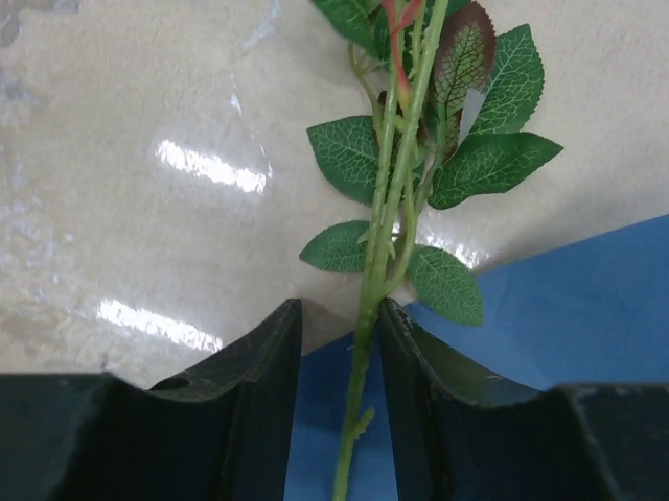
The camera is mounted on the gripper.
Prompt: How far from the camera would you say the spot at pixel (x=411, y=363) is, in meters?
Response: 0.085 m

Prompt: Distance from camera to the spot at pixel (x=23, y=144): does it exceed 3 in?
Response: yes

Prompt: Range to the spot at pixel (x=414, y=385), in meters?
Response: 0.075 m

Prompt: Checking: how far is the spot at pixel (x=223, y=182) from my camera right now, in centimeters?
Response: 14.8 cm

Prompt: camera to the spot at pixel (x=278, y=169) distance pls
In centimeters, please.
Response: 14.8 cm

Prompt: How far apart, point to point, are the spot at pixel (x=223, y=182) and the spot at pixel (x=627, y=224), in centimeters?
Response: 15.1 cm

